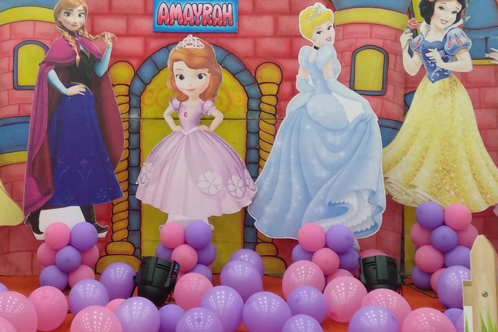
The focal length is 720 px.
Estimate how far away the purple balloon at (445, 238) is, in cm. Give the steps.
Edges: (443, 224), (443, 252)
Physical size ≈ 16.4 cm
Size in pixels = 252 - 224 = 28 px
Distance from the camera = focal length * physical size / size in pixels = 720 * 16.4 / 28 = 421.7 cm
